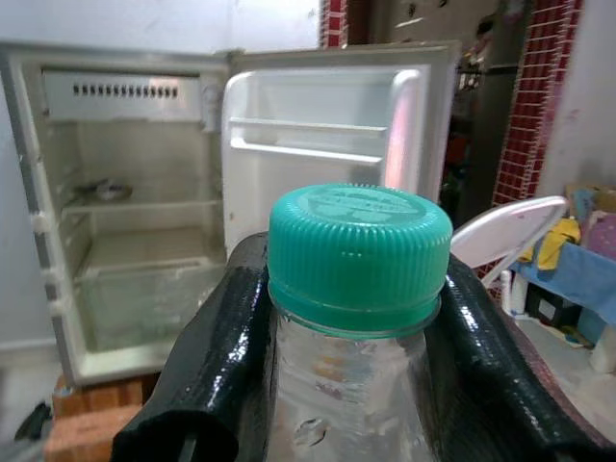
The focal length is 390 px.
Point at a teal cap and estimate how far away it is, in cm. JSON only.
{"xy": [358, 253], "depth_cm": 5.9}
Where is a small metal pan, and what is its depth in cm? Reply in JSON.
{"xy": [105, 191], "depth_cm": 96.0}
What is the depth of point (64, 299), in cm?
87.7
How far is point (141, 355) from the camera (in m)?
1.002
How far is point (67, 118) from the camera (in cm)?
84.8
